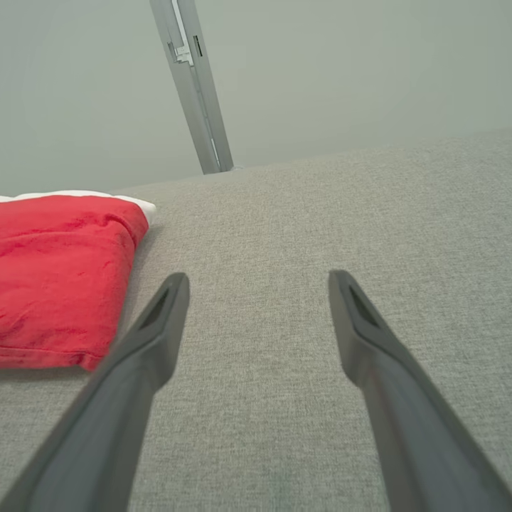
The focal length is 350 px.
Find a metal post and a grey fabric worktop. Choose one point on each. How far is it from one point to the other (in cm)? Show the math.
Metal post: at (193, 85), depth ≈ 69.1 cm
Grey fabric worktop: at (466, 235), depth ≈ 25.3 cm
Difference across the image ≈ 41.6 cm
Depth difference = 69.1 − 25.3 = 43.8 cm
Distance = √(difference across the image² + depth difference²) = √(41.6² + 43.8²) = 60.4 cm
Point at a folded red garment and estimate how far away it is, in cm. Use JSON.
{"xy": [19, 285], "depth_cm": 22.6}
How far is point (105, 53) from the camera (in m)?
0.665
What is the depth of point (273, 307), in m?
0.233
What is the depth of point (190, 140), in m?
0.755
